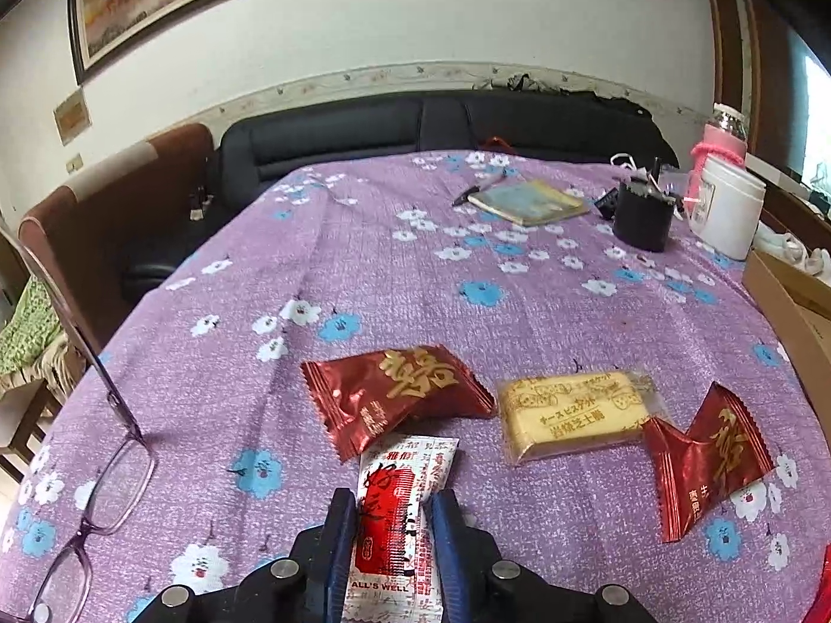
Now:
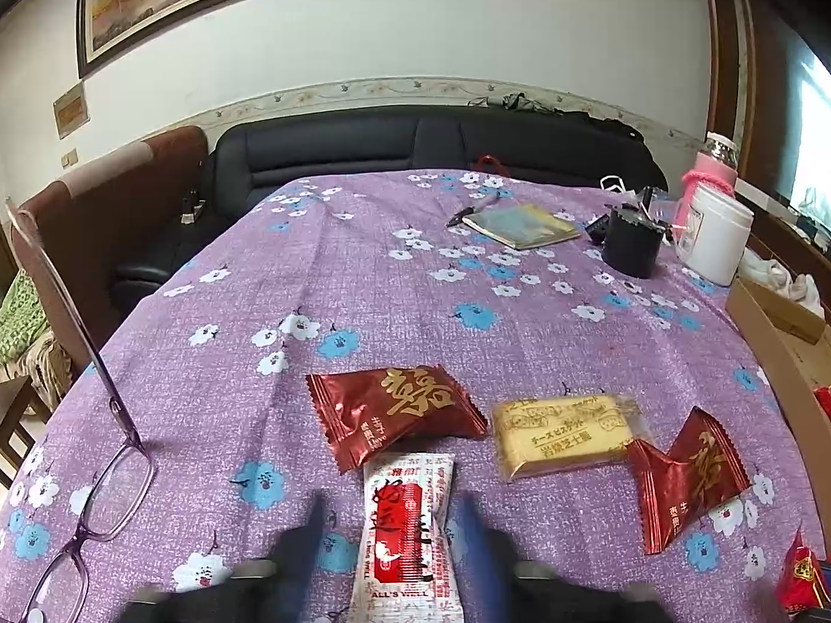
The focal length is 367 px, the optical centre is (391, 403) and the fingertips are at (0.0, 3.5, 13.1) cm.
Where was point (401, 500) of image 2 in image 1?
[391, 487]
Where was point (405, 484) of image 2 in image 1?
[398, 469]
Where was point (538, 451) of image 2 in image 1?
[548, 431]
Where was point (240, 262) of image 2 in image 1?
[242, 252]
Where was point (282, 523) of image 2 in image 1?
[278, 512]
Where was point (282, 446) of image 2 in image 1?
[280, 434]
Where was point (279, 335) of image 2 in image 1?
[279, 321]
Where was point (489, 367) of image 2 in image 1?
[496, 345]
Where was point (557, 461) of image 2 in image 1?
[568, 442]
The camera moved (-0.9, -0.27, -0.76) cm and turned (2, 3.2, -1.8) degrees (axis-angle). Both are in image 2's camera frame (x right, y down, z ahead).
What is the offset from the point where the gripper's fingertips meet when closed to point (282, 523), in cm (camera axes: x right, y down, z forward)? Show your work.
Same point in image 1: (278, 512)
Lens distortion: small
With the camera's turn undone = (278, 512) rotated by (-2, -3.2, 1.8) degrees = (250, 524)
Parallax in x = 250 - 282 = -32 px
Pixels from centre = 250 - 391 = -141 px
Depth = (focal length * move right - pixels from centre * move ahead) / parallax = (367 * (-0.9) - (-141) * (-0.76)) / (-32) = (-330.3 - 107.16) / (-32) = -437.46 / (-32) = 13.7 cm
Right of the camera: about -4.4 cm
Down from the camera: about 4.8 cm
From the fingertips = (right, down, depth) - fingertips = (-4.4, 4.8, 13.7) - (0.0, 3.5, 13.1) = (-4.4, 1.3, 0.6) cm
Between the fingers? maybe
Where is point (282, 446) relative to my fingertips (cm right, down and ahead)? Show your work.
Same point in image 1: (280, 434)
Lens distortion: small
With the camera's turn undone = (280, 434) rotated by (-2, -3.2, 1.8) degrees = (256, 444)
Parallax in x = 256 - 282 = -26 px
Pixels from centre = 256 - 391 = -135 px
Depth = (focal length * move right - pixels from centre * move ahead) / parallax = (367 * (-0.9) - (-135) * (-0.76)) / (-26) = (-330.3 - 102.6) / (-26) = -432.9 / (-26) = 16.6 cm
Right of the camera: about -5.2 cm
Down from the camera: about 2.1 cm
From the fingertips = (right, down, depth) - fingertips = (-5.2, 2.1, 16.6) - (0.0, 3.5, 13.1) = (-5.2, -1.4, 3.5) cm
Between the fingers? no
